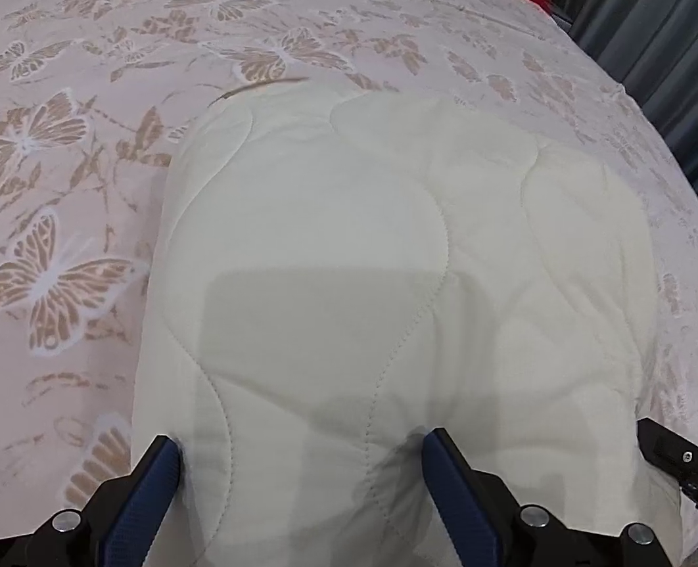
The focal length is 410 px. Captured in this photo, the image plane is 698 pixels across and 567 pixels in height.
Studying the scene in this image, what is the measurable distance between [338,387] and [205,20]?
0.504 meters

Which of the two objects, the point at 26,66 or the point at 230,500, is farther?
the point at 26,66

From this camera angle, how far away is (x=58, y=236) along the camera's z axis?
0.216 metres

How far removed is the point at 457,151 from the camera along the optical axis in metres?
0.171

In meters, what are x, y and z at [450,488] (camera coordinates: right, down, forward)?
(0.027, 0.051, 0.092)

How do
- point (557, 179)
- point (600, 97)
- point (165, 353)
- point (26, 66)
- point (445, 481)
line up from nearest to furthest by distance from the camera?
point (445, 481), point (165, 353), point (557, 179), point (26, 66), point (600, 97)

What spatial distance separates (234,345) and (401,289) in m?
0.056

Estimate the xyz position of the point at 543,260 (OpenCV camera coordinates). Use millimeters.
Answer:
(78, -11, 149)

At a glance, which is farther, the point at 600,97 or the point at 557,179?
the point at 600,97

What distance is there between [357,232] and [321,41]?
0.404 m

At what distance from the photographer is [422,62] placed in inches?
18.61

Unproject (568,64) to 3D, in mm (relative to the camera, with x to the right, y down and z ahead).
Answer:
(550, -545, 780)

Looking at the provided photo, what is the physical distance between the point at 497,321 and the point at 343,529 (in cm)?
8.3

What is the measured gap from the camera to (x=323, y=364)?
11.7cm

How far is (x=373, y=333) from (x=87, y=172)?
0.845 ft

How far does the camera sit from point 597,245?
0.164 m

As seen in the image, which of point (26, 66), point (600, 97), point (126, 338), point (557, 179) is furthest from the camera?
point (600, 97)

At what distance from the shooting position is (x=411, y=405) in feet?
0.380

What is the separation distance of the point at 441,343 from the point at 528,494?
59mm

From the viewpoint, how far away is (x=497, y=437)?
0.117 meters

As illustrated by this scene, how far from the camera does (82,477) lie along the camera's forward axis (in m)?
0.151

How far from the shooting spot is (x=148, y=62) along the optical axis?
0.338 meters

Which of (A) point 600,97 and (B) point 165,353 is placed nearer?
(B) point 165,353
